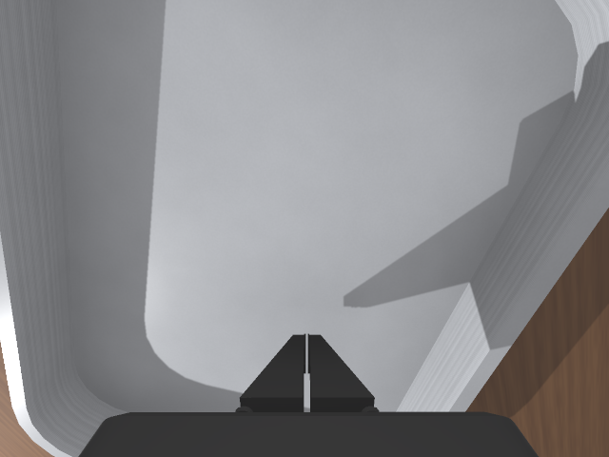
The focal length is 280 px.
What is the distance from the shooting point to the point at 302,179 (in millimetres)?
112

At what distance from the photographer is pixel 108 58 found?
0.325ft

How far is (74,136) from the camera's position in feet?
0.359

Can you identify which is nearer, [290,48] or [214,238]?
[290,48]

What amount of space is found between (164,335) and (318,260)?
0.299 ft

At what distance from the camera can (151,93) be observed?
10.3 centimetres

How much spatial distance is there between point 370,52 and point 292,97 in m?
0.030

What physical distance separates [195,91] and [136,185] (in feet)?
0.151

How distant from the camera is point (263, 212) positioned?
0.118 m

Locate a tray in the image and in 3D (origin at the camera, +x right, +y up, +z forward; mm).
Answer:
(285, 194), at (-8, 14, 114)

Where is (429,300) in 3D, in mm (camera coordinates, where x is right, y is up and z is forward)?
(59, -34, 130)

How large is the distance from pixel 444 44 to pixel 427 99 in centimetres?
1.7

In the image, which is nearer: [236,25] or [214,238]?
[236,25]

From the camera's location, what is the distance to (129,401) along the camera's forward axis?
0.534 feet

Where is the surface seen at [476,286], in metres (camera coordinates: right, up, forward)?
(0.075, -0.025, 0.121)

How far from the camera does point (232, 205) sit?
11.7 centimetres

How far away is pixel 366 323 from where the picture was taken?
136 millimetres
